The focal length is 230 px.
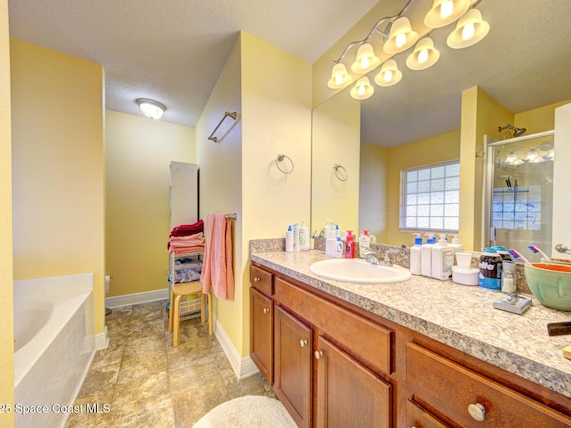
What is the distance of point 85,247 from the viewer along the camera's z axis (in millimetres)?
2045

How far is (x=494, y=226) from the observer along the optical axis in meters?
0.95

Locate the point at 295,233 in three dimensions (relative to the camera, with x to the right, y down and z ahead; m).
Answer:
(0.08, 0.15, 1.75)

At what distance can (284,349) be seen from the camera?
1.26 meters

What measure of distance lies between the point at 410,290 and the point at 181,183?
2812mm

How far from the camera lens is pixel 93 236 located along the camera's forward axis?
2066mm

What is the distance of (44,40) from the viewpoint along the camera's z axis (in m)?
1.83

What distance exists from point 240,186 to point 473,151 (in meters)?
1.35

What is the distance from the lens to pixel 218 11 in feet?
4.87

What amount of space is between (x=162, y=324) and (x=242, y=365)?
49.7 inches

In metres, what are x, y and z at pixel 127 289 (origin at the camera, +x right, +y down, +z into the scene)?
(-1.98, 0.95, 2.98)

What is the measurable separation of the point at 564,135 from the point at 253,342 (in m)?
1.91

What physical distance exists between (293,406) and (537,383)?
1095 millimetres

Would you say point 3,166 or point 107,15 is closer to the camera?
point 3,166

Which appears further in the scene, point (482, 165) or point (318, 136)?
point (318, 136)

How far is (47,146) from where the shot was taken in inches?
75.8

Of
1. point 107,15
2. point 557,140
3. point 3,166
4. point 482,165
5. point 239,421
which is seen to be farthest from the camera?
point 107,15

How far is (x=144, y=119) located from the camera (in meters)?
3.05

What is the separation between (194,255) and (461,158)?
2.71m

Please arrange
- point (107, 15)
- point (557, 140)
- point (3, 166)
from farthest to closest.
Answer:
point (107, 15) → point (557, 140) → point (3, 166)

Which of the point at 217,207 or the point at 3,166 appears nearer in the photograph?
the point at 3,166

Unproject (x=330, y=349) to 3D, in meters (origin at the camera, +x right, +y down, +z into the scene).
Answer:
(0.19, 0.56, 0.94)

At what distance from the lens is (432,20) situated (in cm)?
106
